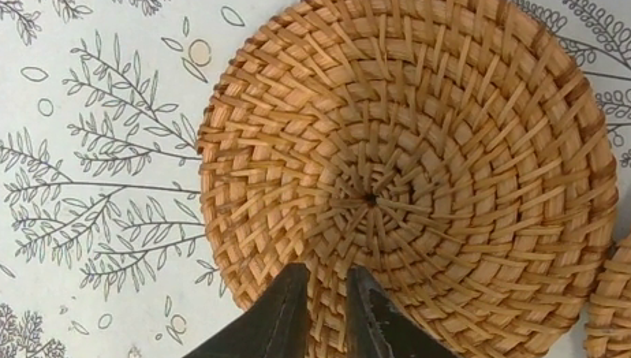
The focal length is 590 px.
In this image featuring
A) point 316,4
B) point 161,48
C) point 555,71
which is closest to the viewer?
point 555,71

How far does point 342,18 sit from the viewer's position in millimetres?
143

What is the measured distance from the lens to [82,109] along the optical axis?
18.7 centimetres

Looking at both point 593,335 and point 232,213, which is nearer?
point 593,335

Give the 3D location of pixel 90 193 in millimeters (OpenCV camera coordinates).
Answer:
(-72, 5, 191)

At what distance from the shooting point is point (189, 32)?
168 mm

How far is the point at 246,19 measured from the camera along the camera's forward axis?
0.160 metres

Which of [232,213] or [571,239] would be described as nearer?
[571,239]

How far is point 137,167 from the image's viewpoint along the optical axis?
18.2cm

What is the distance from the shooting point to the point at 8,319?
0.709 feet

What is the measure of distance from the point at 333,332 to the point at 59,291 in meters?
0.104

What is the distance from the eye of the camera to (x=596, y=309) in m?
0.131

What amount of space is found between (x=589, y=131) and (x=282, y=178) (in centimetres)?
7.5

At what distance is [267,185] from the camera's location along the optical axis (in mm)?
157

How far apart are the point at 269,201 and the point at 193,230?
3.2 cm

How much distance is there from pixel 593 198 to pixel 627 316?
2.8 centimetres

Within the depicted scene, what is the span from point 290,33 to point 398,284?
68mm

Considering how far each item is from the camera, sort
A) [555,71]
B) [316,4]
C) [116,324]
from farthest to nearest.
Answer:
[116,324] → [316,4] → [555,71]

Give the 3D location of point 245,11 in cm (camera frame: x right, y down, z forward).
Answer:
(-1.9, -4.5, 16.0)

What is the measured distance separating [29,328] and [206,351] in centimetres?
15.3

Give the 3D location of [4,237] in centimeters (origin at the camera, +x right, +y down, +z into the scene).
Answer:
(-11.0, 2.1, 21.0)

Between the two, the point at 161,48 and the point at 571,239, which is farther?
the point at 161,48

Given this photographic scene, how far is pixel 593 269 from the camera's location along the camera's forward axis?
0.419 ft
